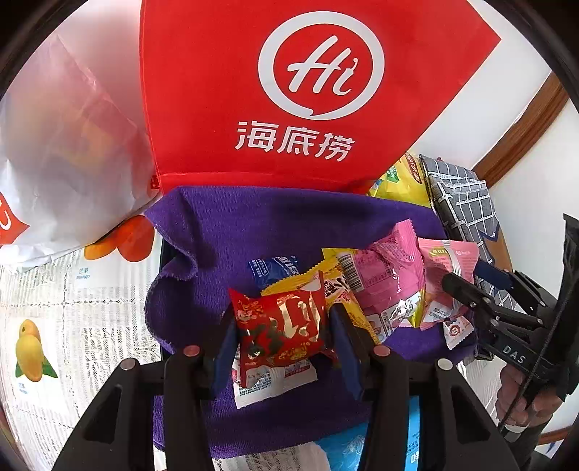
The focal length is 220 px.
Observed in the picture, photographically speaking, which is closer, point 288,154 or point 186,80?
point 186,80

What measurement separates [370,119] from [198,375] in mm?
191

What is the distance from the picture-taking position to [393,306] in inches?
6.29

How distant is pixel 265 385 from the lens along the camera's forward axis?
0.132 meters

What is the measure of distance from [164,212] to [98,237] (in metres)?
0.085

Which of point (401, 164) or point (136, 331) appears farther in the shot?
point (401, 164)

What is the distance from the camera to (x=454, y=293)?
0.152 metres

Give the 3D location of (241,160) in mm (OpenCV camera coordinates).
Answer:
(-36, -73, 166)

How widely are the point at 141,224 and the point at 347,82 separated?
213mm

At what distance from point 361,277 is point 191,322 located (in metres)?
0.137

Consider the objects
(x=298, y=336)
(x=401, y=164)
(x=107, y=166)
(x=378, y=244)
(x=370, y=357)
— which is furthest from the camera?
(x=401, y=164)

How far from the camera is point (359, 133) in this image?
15.4cm

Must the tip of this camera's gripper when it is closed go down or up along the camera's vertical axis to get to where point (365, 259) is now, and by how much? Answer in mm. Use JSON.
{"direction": "up", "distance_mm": 28}

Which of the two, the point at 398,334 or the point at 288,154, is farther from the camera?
the point at 398,334

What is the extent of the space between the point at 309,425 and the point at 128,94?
13.27 inches

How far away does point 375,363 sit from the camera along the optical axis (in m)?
0.070

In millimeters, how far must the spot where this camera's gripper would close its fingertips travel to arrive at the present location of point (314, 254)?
94

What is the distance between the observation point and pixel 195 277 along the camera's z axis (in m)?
0.170

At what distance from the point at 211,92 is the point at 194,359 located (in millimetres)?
143

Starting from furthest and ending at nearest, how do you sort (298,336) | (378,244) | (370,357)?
(378,244) > (298,336) > (370,357)

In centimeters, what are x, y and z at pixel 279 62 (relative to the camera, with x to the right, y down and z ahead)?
(-0.4, -11.1, 9.5)

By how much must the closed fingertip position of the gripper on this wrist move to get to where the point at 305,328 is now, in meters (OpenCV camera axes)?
(0.010, 0.002, -0.028)

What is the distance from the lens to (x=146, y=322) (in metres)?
0.110

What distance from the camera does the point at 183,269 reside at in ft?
0.490

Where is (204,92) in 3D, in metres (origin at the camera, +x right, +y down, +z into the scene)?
(-0.050, -0.098, 0.105)

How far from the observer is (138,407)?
0.048 meters

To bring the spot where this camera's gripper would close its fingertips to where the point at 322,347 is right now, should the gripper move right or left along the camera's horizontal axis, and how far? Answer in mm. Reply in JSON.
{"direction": "right", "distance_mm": 19}
